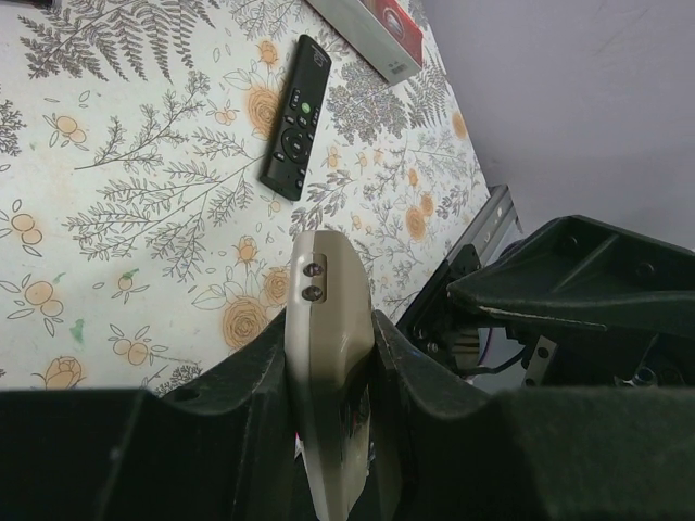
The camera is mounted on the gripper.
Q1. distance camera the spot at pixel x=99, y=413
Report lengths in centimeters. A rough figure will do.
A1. 3 cm

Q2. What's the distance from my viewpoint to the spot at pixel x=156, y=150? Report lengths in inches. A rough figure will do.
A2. 11 in

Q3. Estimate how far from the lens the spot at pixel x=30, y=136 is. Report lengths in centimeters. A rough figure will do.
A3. 22 cm

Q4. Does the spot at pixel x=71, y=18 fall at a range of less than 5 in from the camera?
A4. no

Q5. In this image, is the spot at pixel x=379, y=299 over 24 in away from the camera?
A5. no

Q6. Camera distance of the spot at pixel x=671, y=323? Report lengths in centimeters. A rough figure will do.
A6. 14 cm

